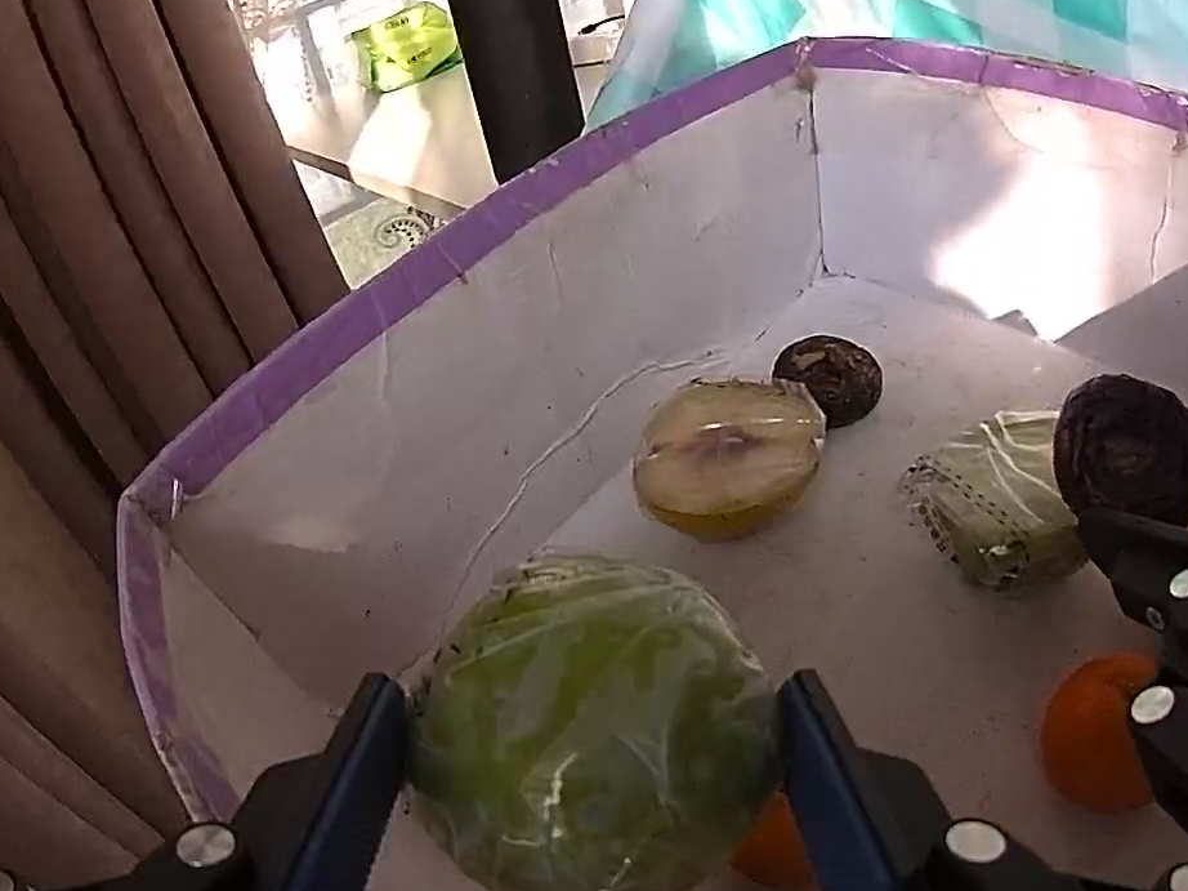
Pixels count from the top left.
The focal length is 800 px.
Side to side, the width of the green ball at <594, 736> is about 5.0 centimeters.
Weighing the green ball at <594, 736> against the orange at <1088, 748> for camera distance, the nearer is the green ball.
